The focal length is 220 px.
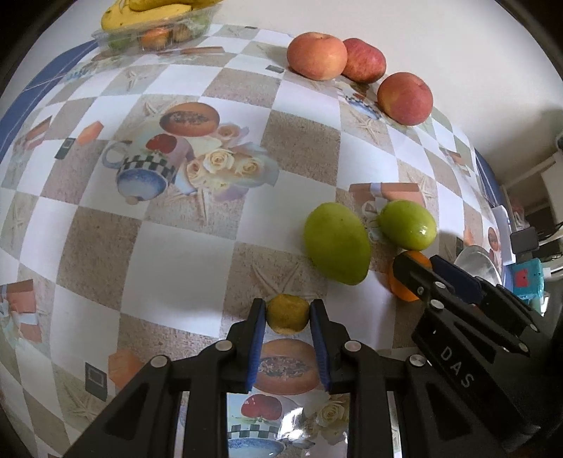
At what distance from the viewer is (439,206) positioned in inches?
7.96

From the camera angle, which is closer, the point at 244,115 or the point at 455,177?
the point at 244,115

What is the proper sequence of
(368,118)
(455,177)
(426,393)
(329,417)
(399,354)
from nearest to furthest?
(426,393) → (329,417) → (399,354) → (368,118) → (455,177)

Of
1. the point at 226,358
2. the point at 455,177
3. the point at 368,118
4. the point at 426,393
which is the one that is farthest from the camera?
the point at 455,177

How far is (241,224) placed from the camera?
0.465ft

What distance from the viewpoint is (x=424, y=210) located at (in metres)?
0.147

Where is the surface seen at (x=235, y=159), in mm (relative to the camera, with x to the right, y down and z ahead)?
(-37, -66, 150)

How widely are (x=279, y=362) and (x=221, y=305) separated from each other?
0.052 m

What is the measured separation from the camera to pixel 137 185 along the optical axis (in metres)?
0.126

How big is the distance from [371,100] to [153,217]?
300mm

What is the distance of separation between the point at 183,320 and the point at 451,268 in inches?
7.58

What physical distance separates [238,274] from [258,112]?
141 millimetres

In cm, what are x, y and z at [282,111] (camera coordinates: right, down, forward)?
(-0.3, -12.5, 17.0)

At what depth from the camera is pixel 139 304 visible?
0.110 metres

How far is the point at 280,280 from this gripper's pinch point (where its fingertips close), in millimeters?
17

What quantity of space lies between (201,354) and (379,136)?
0.248 meters

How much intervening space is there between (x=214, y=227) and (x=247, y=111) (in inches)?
4.36

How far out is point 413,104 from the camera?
0.191 m

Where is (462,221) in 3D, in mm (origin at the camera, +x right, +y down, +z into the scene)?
(235, -35, 215)

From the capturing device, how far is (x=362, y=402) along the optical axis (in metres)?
0.047

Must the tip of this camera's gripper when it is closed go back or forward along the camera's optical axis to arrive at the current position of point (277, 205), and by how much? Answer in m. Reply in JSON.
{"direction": "forward", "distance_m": 0.021}

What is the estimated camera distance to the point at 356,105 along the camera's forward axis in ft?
0.687

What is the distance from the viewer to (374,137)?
0.641 ft

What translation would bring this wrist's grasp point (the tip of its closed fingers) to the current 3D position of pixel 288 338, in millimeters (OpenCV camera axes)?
(2, 24, 1)

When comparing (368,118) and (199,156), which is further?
(368,118)

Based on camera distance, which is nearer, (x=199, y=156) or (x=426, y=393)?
(x=426, y=393)

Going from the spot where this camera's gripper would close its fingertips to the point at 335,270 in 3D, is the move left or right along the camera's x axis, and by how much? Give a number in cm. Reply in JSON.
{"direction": "right", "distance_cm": 3.0}
